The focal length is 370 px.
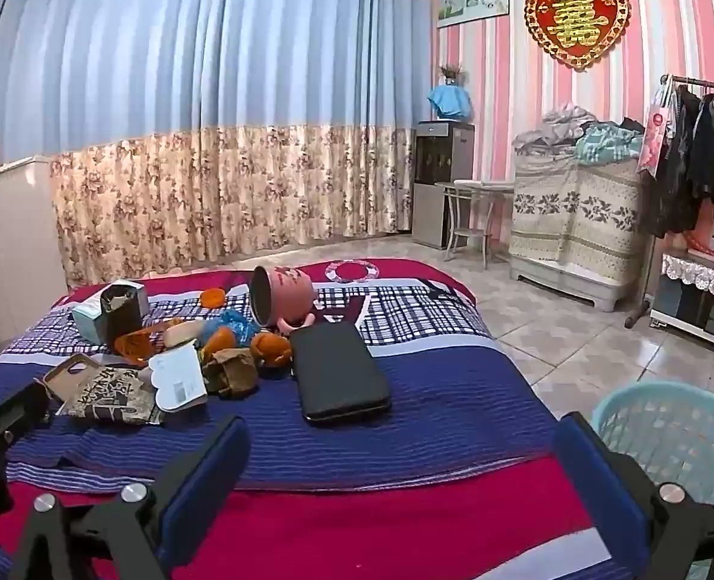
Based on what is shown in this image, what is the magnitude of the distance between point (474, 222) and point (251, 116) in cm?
182.3

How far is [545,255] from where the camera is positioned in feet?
6.244

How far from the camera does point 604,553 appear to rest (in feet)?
0.488

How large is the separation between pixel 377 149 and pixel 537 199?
1409 mm

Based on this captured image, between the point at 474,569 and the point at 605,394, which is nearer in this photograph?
the point at 474,569

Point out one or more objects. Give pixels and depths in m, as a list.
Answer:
- pale blue plastic basket (701, 453): 0.265 m

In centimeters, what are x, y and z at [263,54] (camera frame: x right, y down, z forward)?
(-69.1, -162.9, 215.5)

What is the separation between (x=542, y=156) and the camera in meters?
1.785

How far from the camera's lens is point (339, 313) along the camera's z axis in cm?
49.9

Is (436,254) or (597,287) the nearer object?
(597,287)

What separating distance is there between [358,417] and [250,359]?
0.117 meters

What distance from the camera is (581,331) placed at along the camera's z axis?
4.864 feet

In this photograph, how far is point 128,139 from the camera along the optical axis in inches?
74.11

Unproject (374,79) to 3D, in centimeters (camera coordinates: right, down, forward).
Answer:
(9.3, -167.1, 261.2)

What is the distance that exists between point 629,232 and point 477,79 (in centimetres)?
178.1

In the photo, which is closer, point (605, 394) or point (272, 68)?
point (605, 394)

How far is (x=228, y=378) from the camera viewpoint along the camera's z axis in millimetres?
329

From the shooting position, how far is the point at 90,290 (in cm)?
58.1
